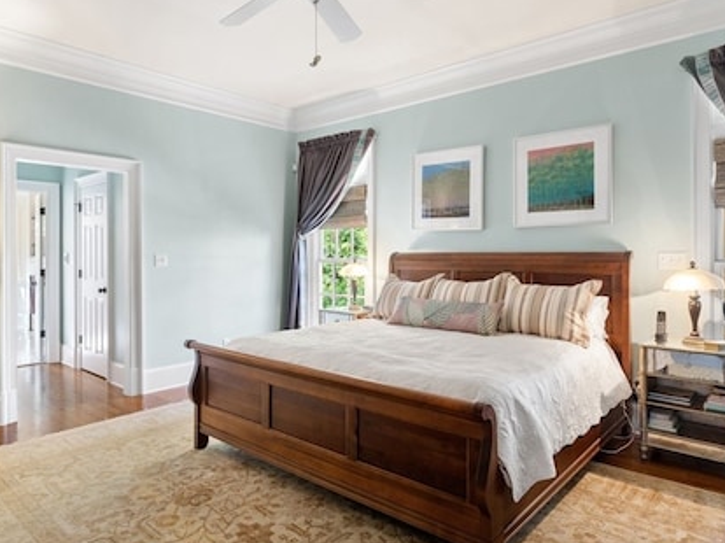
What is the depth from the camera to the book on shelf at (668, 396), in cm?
319.5
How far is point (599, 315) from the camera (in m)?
3.459
